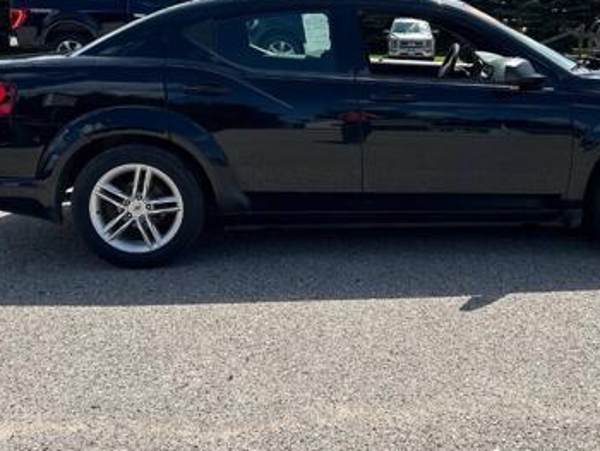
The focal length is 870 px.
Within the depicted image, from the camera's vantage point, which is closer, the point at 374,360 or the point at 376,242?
the point at 374,360

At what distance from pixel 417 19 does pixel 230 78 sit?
1177mm

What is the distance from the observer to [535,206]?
508 cm

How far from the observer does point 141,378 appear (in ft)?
12.2

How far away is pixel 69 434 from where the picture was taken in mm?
3273

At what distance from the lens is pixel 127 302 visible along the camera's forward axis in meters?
4.62

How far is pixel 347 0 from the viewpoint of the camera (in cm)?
513

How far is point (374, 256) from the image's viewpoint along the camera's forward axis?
5271 millimetres

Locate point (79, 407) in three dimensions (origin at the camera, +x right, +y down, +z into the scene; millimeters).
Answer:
(-827, 684, 3475)

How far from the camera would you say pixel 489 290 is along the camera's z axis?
4.61m

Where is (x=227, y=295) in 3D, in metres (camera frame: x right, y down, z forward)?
(-0.37, 0.36, 4.67)

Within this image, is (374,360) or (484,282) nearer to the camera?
(374,360)

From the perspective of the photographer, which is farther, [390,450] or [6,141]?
[6,141]

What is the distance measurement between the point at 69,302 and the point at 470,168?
90.6 inches

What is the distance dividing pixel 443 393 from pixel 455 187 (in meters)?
1.85

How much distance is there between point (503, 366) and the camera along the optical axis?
3.68m

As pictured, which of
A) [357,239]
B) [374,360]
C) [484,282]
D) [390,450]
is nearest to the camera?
[390,450]

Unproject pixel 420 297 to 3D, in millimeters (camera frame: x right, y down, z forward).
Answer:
(629, 374, 4541)

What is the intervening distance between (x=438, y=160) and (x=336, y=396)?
1.96 metres

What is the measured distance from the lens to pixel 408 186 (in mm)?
5059

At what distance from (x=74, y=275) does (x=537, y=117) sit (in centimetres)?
278

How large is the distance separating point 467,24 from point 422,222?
121 centimetres

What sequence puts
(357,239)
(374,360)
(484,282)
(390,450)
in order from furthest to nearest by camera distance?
(357,239) > (484,282) > (374,360) > (390,450)
